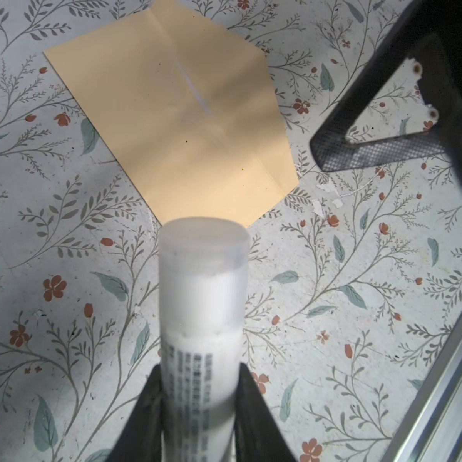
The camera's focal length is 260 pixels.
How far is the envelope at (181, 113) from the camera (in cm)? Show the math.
True size ~ 15.8 cm
Edge pixels: (116, 159), (264, 57)
Size in pixels = sqrt((264 - 116)**2 + (159 - 57)**2) = 180 px
Distance from the camera = focal length * true size / size in pixels = 260 * 15.8 / 180 = 22.8 cm
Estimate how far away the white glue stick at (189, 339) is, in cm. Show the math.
True size ~ 2.2 cm
Edge pixels: (161, 339), (241, 339)
Size in pixels = 241 - 161 = 80 px
Distance from the camera = focal length * true size / size in pixels = 260 * 2.2 / 80 = 7.2 cm
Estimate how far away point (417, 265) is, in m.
0.258
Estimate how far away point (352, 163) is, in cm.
11.5
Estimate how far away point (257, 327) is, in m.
0.214
